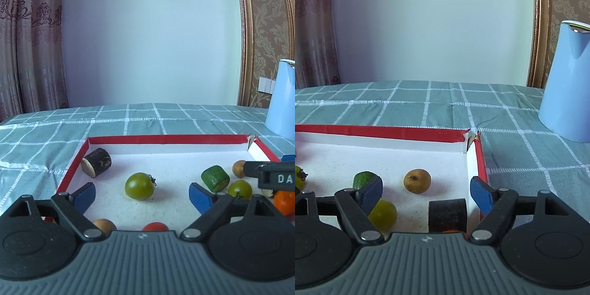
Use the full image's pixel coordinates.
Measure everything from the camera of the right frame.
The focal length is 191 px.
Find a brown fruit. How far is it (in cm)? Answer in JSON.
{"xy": [417, 181], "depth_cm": 19.9}
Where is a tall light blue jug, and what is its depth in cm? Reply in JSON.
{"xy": [576, 84], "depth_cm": 26.4}
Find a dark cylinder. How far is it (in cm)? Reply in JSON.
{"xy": [448, 215], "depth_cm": 15.0}
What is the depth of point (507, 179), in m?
0.225
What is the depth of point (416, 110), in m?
0.392
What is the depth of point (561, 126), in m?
0.308
